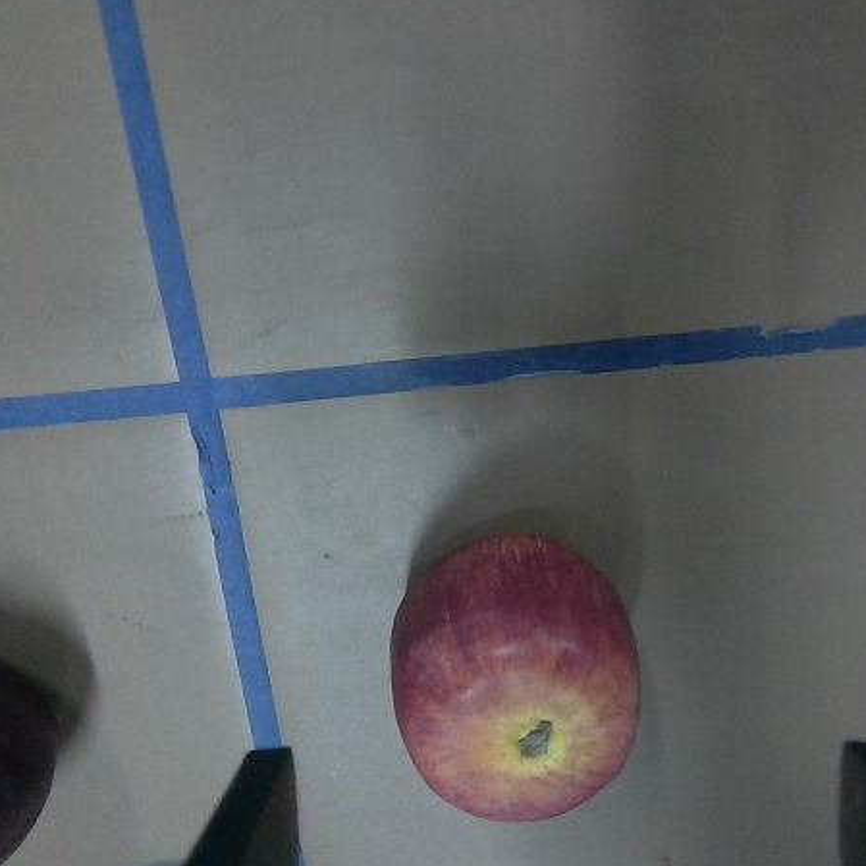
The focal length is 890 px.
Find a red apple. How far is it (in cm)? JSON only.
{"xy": [512, 647], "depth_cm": 23.8}
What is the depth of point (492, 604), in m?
0.246
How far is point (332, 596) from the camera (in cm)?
29.8
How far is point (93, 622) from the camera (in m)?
0.300
